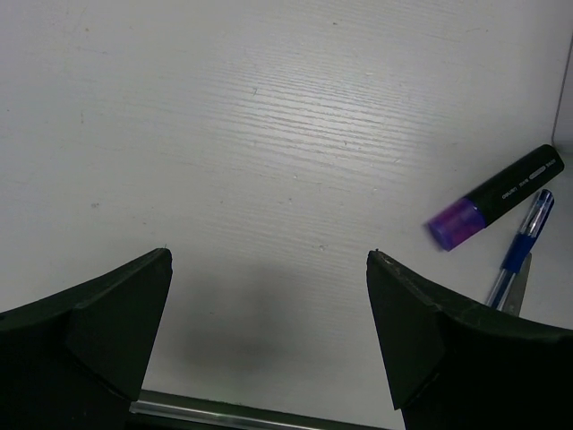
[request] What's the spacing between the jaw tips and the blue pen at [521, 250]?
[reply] 21.4 centimeters.
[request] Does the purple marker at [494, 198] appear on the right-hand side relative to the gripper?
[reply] Yep.
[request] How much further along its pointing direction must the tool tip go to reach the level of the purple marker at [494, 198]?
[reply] 8.6 centimeters.
